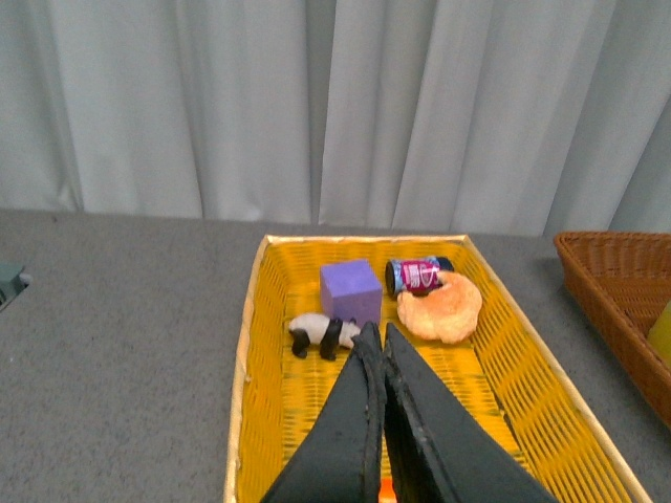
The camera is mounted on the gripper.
How far back from the lens is the surface at <182, 46>, in m? No need to be exact.
Roughly 0.58 m.
Measure how much further back the surface at <379, 44> is relative to the bright yellow basket at <252, 346>. Answer in m. No need to be exact.
Estimated 0.17 m.
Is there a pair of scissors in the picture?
No, there are no scissors.
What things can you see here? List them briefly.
A yellow tray, a purple block, a small black-and-white animal figure, a dark and pink cylinder, a pale orange lumpy item, part of a brown container, a grey curtain and dark gripper fingers.
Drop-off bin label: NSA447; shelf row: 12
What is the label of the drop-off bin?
NSA447
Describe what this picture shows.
A dark gripper reaches over a yellow tray holding a few small toy-like items on a grey surface, with a pale curtain behind.
